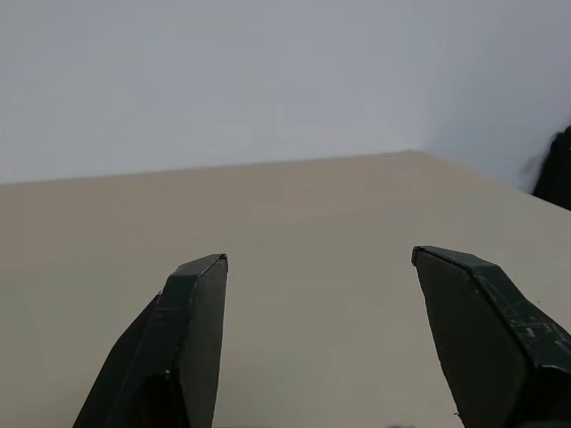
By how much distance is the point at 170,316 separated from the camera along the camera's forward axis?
68 mm

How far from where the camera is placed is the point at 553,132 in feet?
3.491

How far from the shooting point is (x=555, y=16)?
0.843m

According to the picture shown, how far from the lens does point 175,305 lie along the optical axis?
2.74 inches

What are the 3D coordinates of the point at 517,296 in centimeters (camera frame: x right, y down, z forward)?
(4.1, 1.5, 7.0)

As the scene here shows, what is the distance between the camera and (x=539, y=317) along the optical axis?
66mm

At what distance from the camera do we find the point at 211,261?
8.9 centimetres

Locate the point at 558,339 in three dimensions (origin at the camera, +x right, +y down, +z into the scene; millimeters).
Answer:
(44, 20, 63)

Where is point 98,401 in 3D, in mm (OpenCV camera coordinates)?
(-28, 28, 58)

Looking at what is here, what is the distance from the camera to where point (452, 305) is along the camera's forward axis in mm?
83

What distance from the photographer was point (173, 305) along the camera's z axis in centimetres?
7.0

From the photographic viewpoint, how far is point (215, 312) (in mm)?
84
